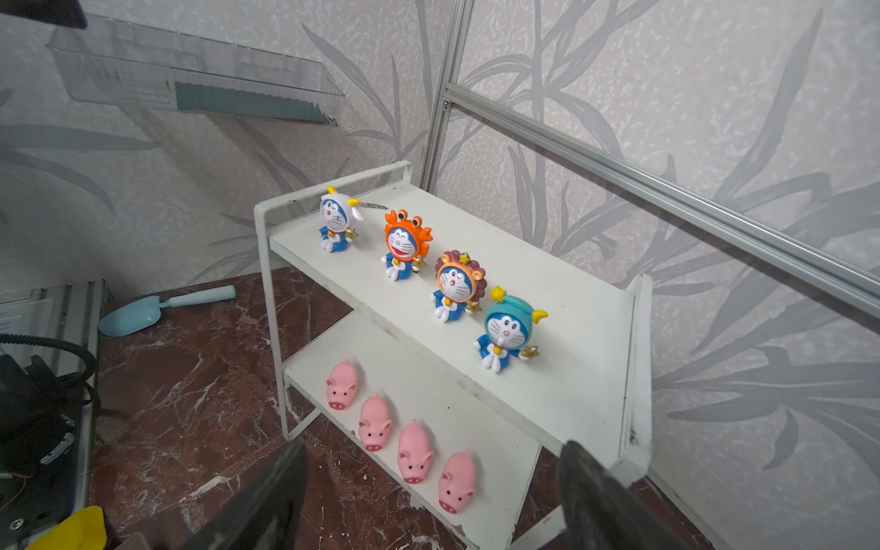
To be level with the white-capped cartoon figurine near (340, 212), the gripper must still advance 7 in.
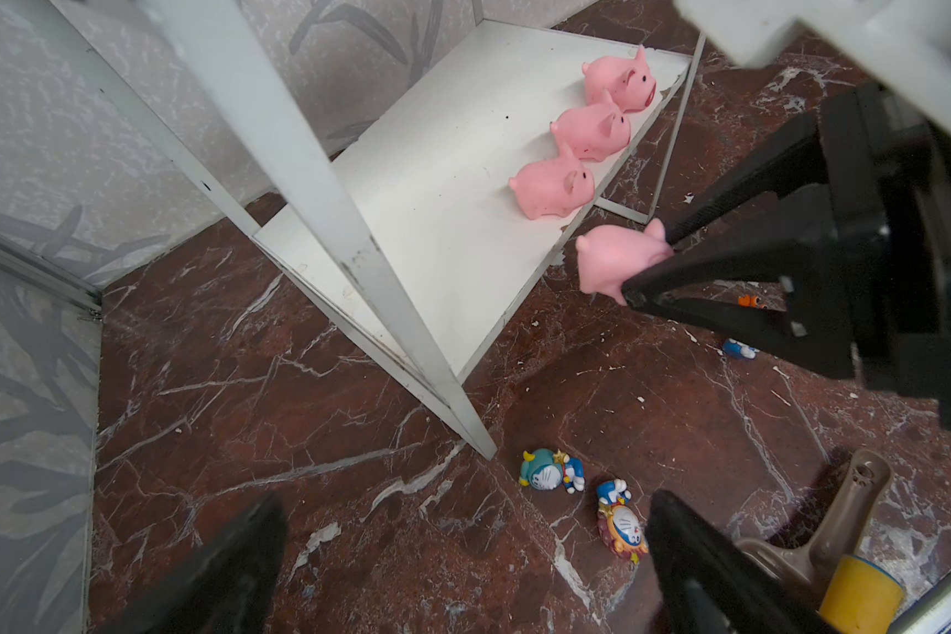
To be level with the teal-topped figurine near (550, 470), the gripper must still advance 6 in.
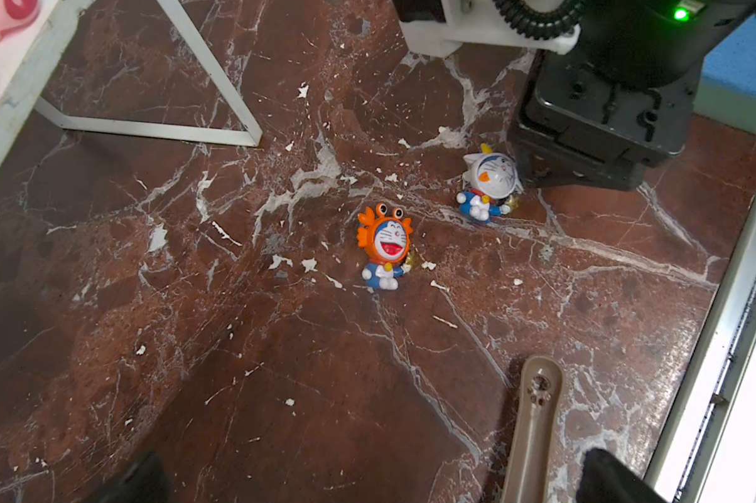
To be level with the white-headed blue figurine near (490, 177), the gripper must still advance 8 in.
